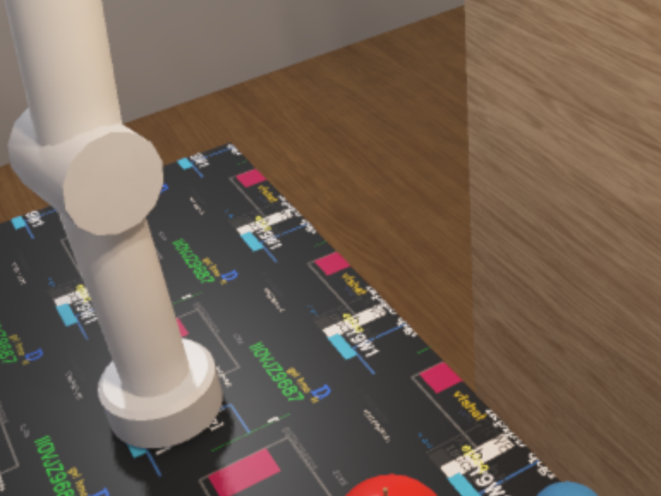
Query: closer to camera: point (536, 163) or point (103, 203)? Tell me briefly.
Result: Closer: point (103, 203)
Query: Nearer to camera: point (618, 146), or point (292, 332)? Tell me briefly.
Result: Point (292, 332) is nearer.
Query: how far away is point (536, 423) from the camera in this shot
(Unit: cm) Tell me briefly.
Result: Around 121.4 centimetres.
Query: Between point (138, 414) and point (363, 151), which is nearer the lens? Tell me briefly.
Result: Looks like point (138, 414).
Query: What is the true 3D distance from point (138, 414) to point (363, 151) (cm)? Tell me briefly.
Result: Best guess: 216.1 centimetres.
